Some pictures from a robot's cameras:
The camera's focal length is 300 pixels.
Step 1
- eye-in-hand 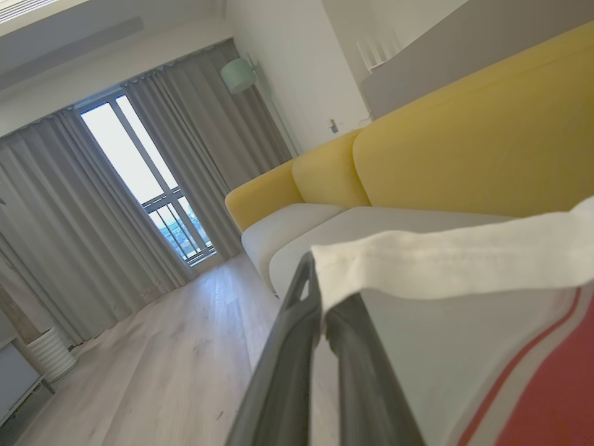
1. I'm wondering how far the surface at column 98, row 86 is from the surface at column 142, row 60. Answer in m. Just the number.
0.47
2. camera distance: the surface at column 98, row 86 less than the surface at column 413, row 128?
No.
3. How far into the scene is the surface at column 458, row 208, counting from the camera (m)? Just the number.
0.90
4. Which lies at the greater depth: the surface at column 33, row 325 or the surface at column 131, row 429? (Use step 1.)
surface at column 33, row 325
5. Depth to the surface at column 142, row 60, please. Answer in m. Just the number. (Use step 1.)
3.04
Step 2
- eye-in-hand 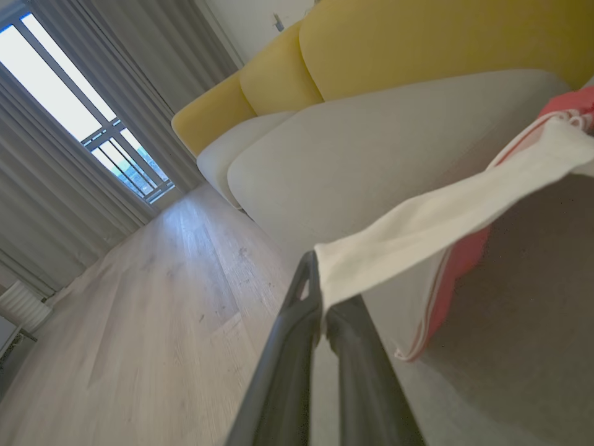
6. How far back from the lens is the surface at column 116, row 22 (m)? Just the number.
2.80
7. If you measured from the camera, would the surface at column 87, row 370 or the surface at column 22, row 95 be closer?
surface at column 87, row 370
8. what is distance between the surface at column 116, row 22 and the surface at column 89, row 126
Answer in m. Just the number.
0.97
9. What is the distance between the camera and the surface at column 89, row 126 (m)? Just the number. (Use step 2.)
3.06
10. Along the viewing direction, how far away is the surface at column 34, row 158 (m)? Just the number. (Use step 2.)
2.84
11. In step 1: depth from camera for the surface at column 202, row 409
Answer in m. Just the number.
1.17
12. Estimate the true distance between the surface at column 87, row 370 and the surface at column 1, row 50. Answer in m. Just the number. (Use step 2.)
2.97
